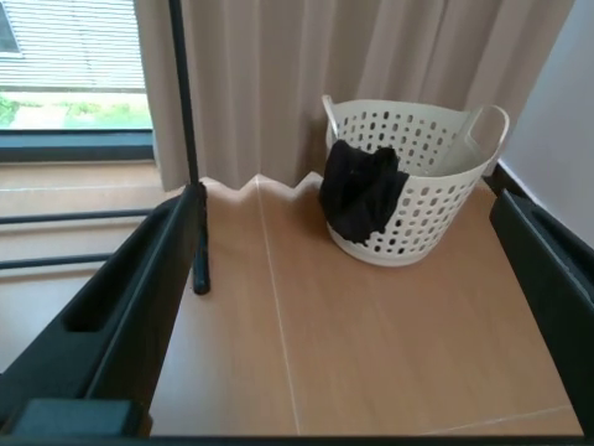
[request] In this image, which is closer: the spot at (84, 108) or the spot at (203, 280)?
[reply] The spot at (203, 280).
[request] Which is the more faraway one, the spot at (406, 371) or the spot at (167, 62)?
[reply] The spot at (167, 62).
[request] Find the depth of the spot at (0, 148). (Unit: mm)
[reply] 1254mm.
